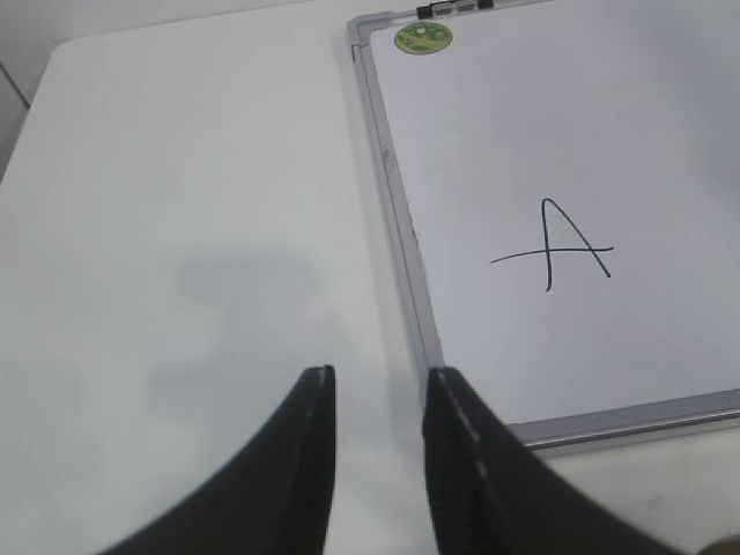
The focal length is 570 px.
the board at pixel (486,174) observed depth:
431 mm
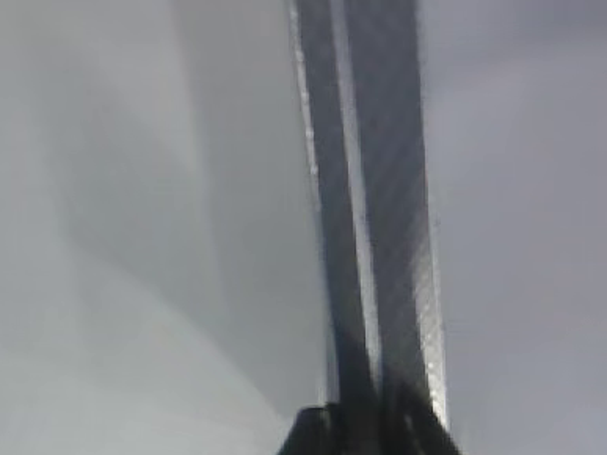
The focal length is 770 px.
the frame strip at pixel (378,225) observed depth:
115 mm
